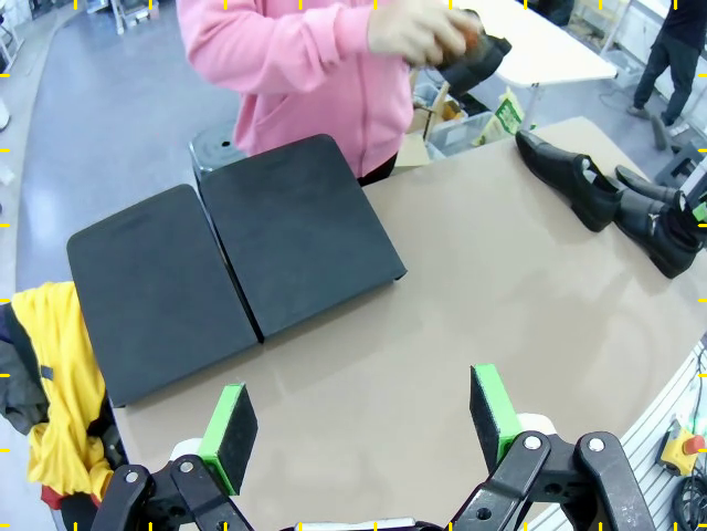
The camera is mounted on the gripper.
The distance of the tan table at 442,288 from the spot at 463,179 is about 24cm.
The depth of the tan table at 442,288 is 61cm.
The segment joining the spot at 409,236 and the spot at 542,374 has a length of 31cm.
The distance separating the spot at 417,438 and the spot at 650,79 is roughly 330cm.
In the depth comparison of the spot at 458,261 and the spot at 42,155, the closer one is the spot at 458,261.
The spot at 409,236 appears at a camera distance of 66cm.
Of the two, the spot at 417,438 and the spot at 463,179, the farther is the spot at 463,179.
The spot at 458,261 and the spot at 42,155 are 281cm apart.
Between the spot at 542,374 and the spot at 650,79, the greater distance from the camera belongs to the spot at 650,79.
